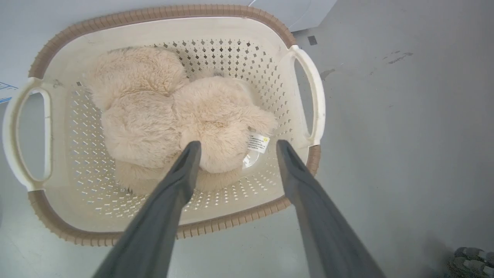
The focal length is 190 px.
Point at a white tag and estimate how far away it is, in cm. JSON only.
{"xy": [257, 142], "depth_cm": 25.6}
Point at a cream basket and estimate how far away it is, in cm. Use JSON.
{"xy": [229, 38], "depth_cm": 25.3}
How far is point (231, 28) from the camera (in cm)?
23.8
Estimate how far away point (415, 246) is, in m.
0.337
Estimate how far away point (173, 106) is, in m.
0.237
